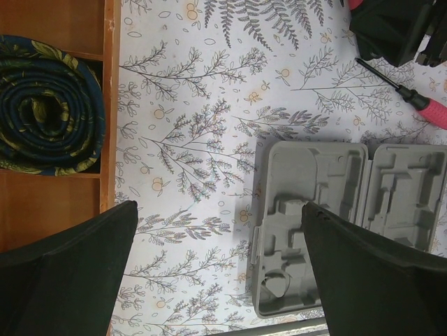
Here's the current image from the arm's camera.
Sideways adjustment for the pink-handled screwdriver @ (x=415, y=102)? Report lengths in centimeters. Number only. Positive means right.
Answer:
22.9
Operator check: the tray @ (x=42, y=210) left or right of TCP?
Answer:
left
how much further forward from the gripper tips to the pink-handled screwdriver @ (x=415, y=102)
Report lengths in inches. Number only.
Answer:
7.2
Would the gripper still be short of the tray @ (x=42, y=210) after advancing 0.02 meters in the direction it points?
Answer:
Yes.
